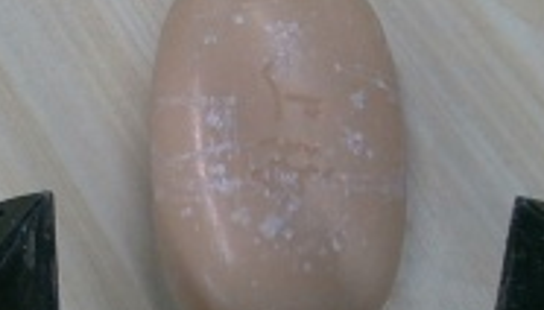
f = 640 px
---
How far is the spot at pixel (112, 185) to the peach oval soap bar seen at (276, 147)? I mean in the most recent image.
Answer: Approx. 4.6 cm
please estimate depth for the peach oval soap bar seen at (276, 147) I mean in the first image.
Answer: Approx. 13.6 cm
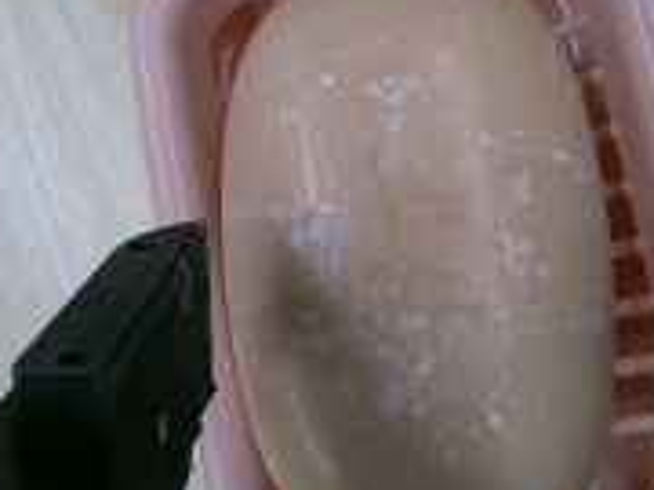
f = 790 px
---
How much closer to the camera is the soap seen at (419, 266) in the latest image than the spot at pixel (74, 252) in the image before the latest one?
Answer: 3.9 cm
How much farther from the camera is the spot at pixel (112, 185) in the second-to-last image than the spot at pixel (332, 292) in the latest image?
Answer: 4.3 cm
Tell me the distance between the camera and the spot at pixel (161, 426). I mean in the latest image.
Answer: Approx. 7.8 cm
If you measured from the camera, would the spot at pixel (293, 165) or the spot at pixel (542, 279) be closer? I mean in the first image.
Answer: The spot at pixel (542, 279)
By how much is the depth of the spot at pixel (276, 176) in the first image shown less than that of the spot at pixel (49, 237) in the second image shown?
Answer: 2.8 cm
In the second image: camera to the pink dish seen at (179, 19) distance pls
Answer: Approx. 12.9 cm
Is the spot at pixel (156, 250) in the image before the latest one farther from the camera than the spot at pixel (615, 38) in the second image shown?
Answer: Yes
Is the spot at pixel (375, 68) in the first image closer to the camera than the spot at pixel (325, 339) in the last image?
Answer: No
